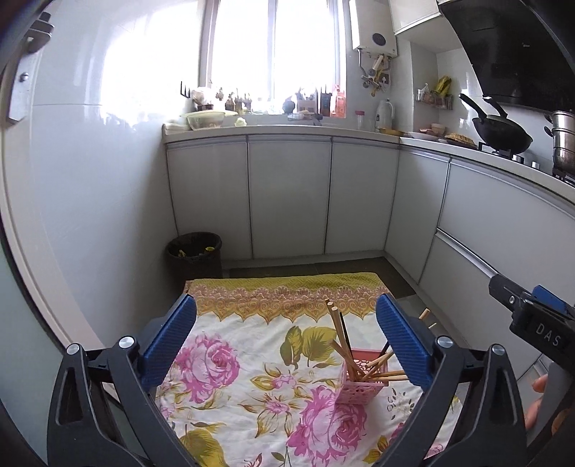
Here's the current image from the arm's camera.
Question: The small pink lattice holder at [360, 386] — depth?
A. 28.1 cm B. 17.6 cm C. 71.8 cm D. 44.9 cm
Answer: A.

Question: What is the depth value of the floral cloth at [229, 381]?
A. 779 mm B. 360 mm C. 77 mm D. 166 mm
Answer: B.

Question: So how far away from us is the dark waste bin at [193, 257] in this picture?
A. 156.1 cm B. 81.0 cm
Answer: B.

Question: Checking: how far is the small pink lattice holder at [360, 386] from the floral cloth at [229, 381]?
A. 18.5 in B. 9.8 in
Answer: B.

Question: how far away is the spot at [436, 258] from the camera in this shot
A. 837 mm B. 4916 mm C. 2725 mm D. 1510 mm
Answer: A.

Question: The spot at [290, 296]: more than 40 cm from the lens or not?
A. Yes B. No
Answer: A.

